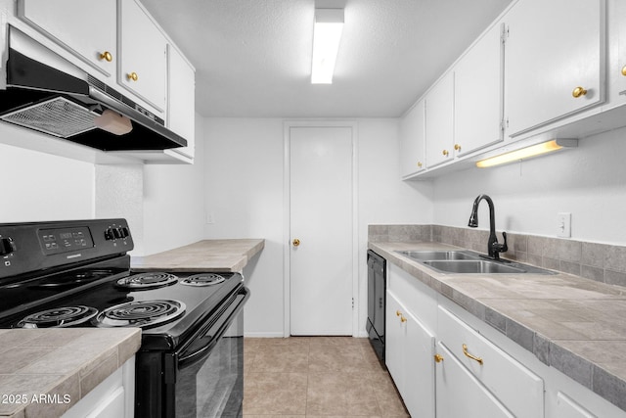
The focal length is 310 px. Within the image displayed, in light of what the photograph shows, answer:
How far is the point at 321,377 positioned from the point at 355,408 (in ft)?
1.41

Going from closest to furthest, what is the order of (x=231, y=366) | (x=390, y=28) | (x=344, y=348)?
(x=231, y=366) < (x=390, y=28) < (x=344, y=348)

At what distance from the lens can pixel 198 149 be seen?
3051mm

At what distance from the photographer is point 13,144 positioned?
1.24m

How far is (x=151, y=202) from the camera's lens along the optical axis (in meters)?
2.14

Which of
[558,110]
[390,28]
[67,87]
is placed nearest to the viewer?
[67,87]

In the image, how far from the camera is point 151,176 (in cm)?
218

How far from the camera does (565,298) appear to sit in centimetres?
102

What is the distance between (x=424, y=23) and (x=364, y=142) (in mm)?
1647

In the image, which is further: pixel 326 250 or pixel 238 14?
pixel 326 250

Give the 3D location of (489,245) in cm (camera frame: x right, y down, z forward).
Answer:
(106, 22, 187)

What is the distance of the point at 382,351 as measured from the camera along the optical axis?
8.04ft

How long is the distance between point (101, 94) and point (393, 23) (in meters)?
1.34

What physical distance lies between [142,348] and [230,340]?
61cm

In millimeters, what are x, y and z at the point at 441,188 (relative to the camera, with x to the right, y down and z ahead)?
(1214, -194, 2934)

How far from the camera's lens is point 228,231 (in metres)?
3.18

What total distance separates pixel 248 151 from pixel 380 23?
195 cm

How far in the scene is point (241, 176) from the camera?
10.5ft

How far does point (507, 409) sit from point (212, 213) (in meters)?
2.85

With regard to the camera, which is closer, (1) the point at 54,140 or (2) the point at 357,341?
(1) the point at 54,140

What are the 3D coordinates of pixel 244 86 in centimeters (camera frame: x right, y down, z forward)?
(-52, -93, 237)

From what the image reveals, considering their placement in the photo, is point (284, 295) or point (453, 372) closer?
point (453, 372)

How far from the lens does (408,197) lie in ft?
10.4
